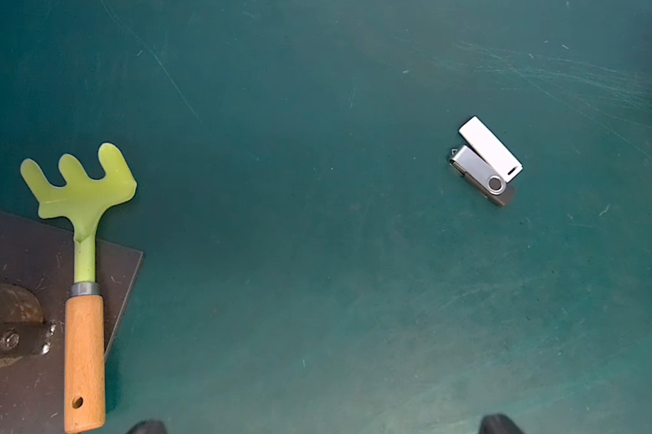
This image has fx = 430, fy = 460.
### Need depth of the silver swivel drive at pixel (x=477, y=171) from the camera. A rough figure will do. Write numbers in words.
three hundred thirty-seven millimetres

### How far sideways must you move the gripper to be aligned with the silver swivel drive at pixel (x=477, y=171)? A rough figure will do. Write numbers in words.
right one hundred sixteen millimetres

